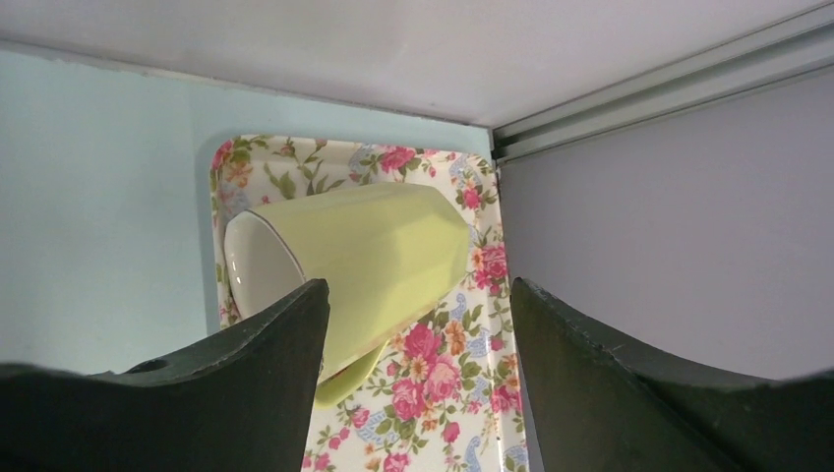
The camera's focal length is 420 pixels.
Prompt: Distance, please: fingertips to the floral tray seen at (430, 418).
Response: I'd put it at 7.0 in.

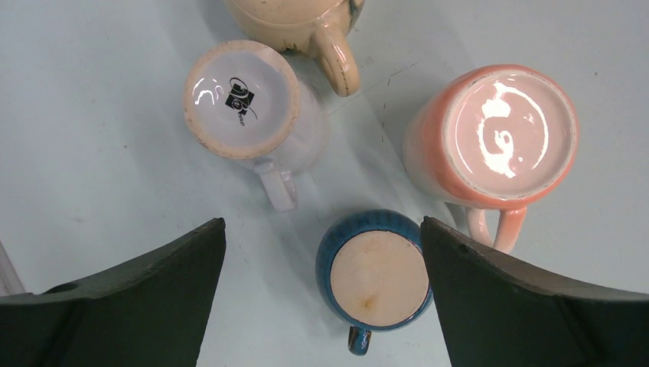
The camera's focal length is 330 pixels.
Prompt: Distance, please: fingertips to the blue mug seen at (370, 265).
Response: I'd put it at 3.0 in.

